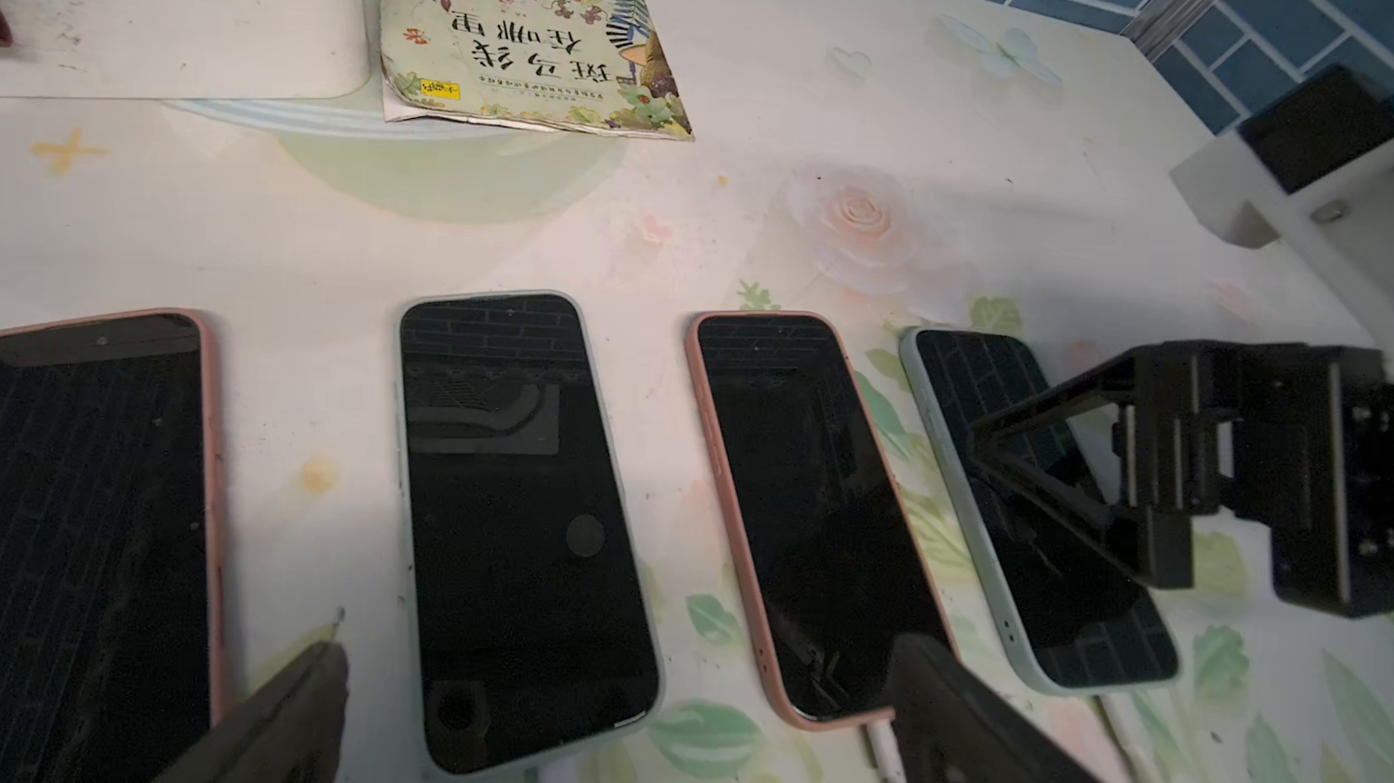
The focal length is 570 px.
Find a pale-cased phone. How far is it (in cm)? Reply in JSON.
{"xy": [519, 514], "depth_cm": 19.0}
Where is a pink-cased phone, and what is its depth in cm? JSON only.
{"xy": [808, 504], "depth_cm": 21.6}
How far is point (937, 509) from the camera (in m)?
0.241
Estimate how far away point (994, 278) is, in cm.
33.4
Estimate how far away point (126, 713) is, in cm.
14.3
